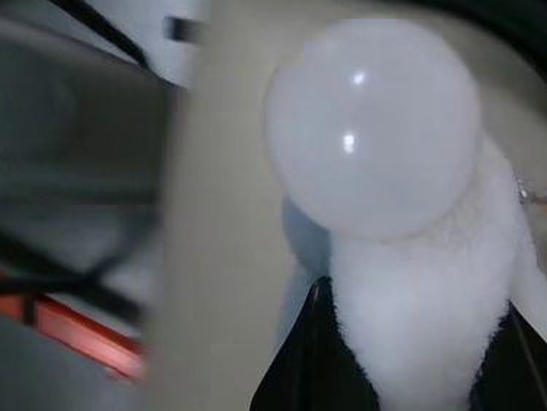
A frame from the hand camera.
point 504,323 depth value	68 millimeters
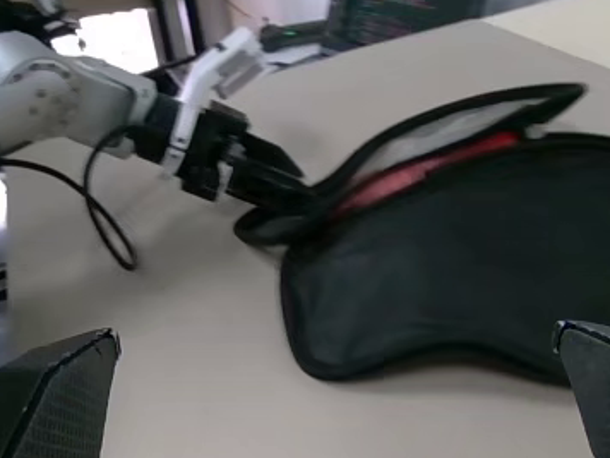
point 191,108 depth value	456 millimeters
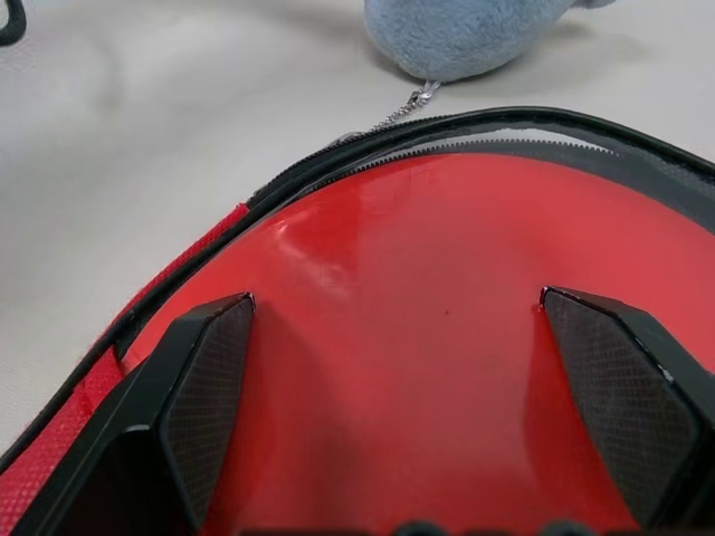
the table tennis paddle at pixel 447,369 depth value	96 millimeters
